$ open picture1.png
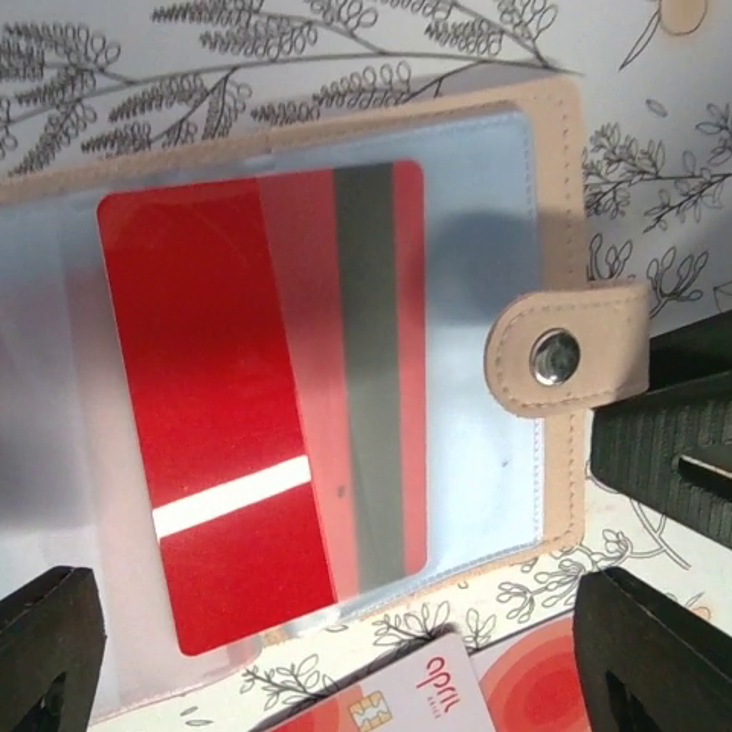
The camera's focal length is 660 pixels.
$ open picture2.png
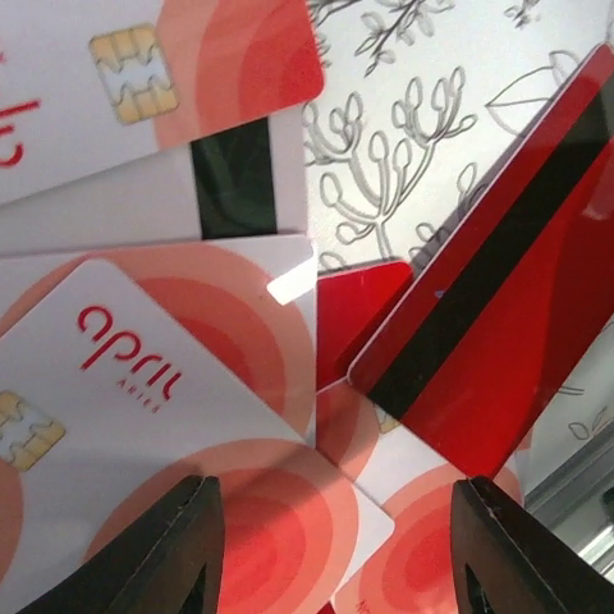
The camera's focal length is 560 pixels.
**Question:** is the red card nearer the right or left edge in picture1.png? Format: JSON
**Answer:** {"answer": "left"}

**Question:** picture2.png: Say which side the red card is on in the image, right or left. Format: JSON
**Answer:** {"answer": "right"}

